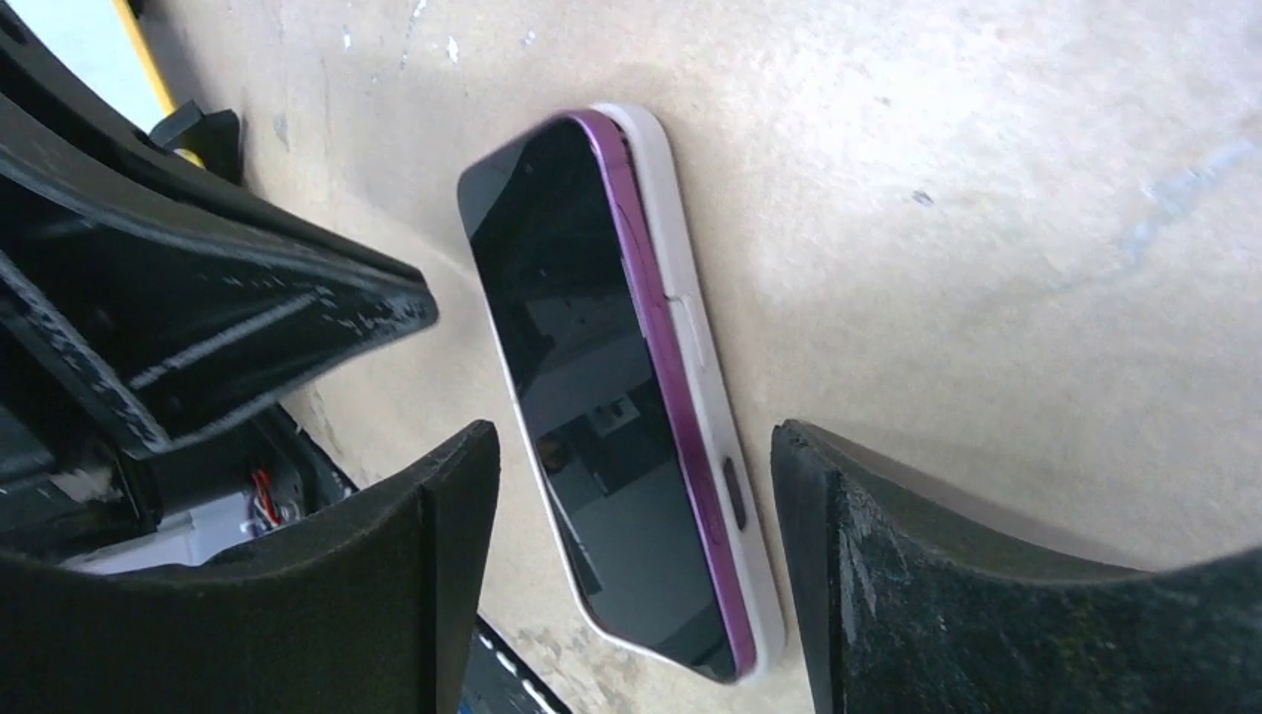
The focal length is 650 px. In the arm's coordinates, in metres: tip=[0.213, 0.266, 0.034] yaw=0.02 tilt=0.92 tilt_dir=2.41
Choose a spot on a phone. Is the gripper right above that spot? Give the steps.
Phone: at (637, 452)
Spot straight below the gripper: (658, 424)
Gap right in the image ≈ -0.008 m
Gap up in the image ≈ -0.011 m
Image right, in the arm's axes = (cos(yaw), sin(yaw)) = (cos(0.02), sin(0.02)) = (1.000, 0.020)
Image up, in the arm's axes = (-sin(yaw), cos(yaw)) = (-0.020, 1.000)
Move = gap right · image right + gap up · image up = -0.008 · (1.000, 0.020) + (-0.011) · (-0.020, 1.000) = (-0.008, -0.011) m
Goal = tip + move = (0.213, 0.266) + (-0.008, -0.011) = (0.205, 0.255) m
Distance to move = √((-0.008)² + (-0.011)²) = 0.014 m
Lined up (within 0.02 m)? 0.014 < 0.02, so yes
